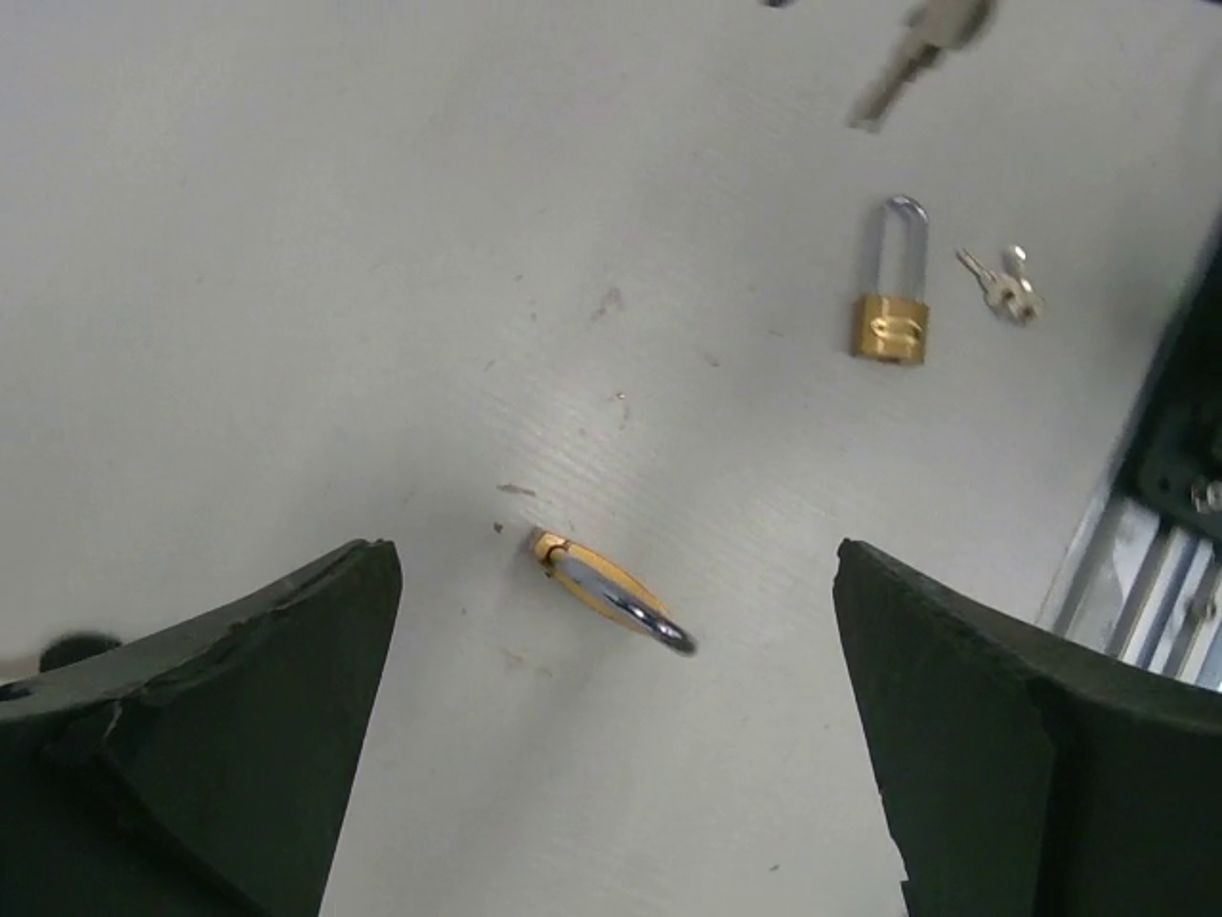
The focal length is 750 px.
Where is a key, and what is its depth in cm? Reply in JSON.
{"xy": [944, 27], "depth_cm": 33.6}
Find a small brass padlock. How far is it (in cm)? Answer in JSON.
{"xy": [892, 323], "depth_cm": 31.6}
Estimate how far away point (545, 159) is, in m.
0.306
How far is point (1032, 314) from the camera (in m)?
0.336
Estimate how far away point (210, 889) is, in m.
0.084
